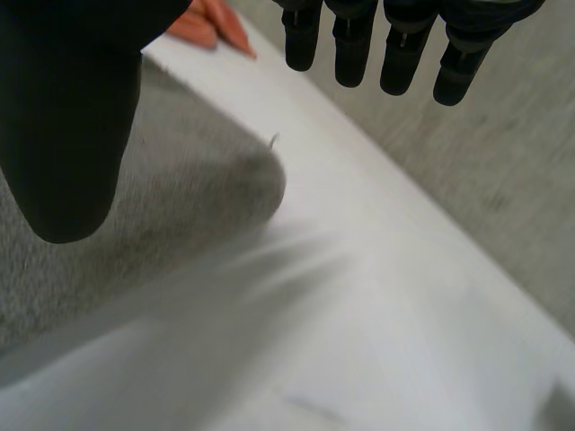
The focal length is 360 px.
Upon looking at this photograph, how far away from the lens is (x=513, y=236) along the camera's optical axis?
0.565 metres

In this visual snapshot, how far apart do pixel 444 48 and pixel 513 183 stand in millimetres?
249

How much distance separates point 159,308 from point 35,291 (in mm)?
57

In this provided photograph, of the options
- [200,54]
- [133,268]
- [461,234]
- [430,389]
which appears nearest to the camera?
[133,268]

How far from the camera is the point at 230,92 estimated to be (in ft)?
1.460

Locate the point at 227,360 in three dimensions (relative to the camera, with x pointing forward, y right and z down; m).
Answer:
(0.188, -0.030, 0.079)

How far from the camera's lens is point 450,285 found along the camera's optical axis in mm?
409

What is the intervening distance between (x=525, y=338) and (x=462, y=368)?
0.187 meters

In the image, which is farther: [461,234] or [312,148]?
[461,234]

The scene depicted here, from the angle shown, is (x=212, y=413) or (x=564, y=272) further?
(x=564, y=272)

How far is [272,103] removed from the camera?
501mm

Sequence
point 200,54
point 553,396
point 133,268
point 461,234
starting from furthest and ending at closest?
1. point 461,234
2. point 200,54
3. point 553,396
4. point 133,268

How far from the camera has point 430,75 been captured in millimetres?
607

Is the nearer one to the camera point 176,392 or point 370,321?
point 176,392

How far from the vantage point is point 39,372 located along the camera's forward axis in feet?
0.457

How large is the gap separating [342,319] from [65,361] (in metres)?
0.177

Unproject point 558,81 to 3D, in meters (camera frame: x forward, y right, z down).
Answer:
(0.505, 0.395, -0.189)

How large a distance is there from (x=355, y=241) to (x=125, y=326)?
0.237 metres

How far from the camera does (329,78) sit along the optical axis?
0.723 m

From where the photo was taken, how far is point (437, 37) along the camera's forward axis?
0.591 meters

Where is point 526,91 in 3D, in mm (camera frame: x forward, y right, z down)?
(529, 365, -183)

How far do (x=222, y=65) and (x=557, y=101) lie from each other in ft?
1.596

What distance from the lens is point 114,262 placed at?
0.184 metres
